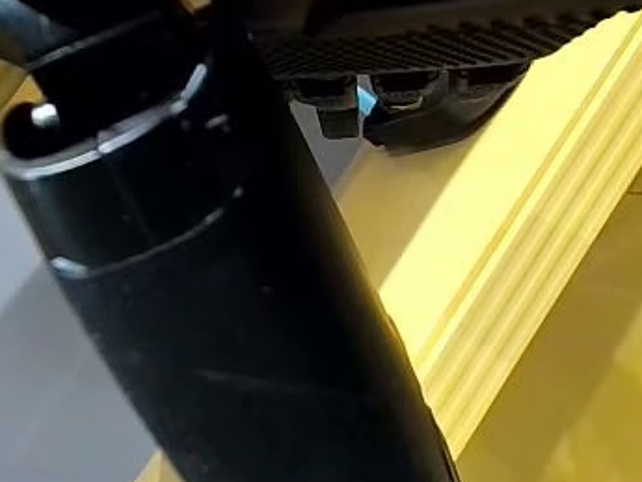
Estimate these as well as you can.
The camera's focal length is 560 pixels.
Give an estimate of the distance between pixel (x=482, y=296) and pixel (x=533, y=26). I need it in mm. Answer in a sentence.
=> The segment joining pixel (x=482, y=296) and pixel (x=533, y=26) has a length of 252 millimeters.
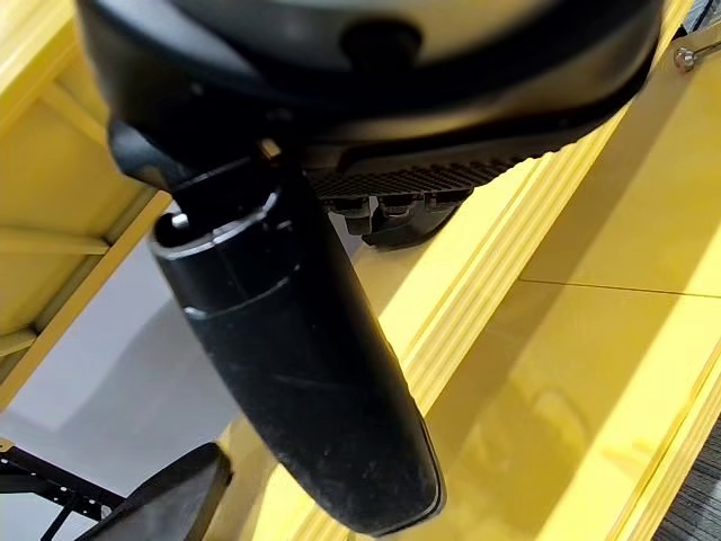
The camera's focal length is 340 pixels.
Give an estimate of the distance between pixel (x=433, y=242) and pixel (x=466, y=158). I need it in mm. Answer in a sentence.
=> The segment joining pixel (x=433, y=242) and pixel (x=466, y=158) has a length of 375 millimeters.
